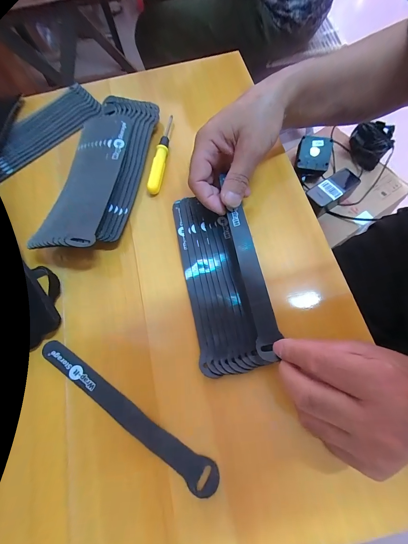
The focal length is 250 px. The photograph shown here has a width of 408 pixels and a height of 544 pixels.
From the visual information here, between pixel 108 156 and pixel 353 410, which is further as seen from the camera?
pixel 108 156

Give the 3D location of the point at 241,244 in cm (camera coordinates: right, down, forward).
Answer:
(3.9, -2.9, 25.9)

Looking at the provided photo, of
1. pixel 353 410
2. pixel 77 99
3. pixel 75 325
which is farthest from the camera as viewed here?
pixel 77 99

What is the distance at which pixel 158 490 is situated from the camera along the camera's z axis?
20.2cm

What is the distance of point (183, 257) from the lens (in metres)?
0.277

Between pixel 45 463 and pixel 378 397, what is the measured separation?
29.0 centimetres

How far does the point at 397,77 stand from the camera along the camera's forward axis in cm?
28.2

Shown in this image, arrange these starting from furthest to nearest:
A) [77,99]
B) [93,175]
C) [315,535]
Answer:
1. [77,99]
2. [93,175]
3. [315,535]

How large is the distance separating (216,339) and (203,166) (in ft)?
0.563

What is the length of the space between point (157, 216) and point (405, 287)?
1.308ft

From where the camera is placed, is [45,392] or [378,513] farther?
[45,392]

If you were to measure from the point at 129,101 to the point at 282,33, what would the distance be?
0.475m

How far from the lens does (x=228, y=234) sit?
28.1cm

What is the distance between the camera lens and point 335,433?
16.6 centimetres

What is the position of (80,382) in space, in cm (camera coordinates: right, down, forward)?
(-11.8, 10.6, 23.7)

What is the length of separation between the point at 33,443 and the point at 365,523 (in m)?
0.297

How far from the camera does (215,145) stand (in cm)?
24.0

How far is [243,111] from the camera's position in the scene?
227 millimetres

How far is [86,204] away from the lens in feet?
0.907

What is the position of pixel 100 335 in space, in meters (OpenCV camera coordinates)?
(-0.108, 0.066, 0.258)

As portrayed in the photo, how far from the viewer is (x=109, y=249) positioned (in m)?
0.289

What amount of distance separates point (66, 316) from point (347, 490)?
11.80 inches
